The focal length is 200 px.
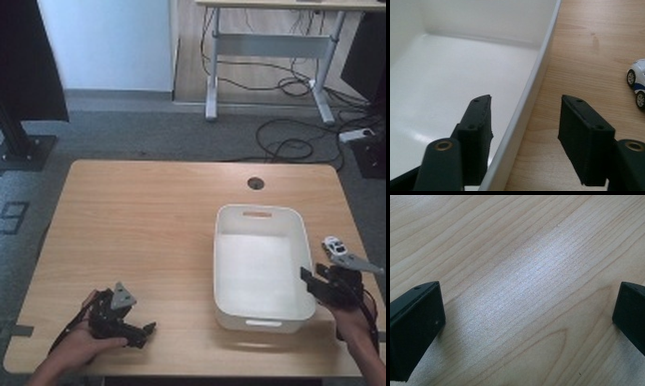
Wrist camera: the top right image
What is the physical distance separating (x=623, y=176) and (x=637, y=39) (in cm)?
23.3

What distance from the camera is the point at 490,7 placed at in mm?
237

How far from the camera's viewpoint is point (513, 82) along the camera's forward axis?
8.64 inches

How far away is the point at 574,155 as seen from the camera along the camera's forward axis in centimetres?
8.7

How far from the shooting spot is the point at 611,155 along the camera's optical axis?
0.242 ft

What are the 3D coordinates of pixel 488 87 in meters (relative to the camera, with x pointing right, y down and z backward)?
(-0.031, -0.008, -0.217)

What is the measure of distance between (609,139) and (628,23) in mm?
249

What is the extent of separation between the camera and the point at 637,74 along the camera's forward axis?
19.3cm

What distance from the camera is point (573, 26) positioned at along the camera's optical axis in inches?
10.74

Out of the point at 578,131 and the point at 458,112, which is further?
the point at 458,112

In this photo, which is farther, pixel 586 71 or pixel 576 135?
pixel 586 71

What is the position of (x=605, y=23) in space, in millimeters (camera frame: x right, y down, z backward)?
(114, -95, -272)

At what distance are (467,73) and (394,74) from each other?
89mm

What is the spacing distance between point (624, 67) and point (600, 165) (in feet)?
0.582

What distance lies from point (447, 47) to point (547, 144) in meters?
0.178

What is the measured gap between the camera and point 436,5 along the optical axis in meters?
0.253

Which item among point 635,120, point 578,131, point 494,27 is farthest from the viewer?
point 494,27

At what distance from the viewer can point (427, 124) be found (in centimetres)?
19.3

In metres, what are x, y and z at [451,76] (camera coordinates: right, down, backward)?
(-0.075, -0.022, -0.229)

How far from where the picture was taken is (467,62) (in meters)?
0.241

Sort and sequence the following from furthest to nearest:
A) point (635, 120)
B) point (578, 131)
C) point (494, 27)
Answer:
point (494, 27) → point (635, 120) → point (578, 131)

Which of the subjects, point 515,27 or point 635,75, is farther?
point 515,27

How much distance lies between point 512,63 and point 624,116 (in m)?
0.128
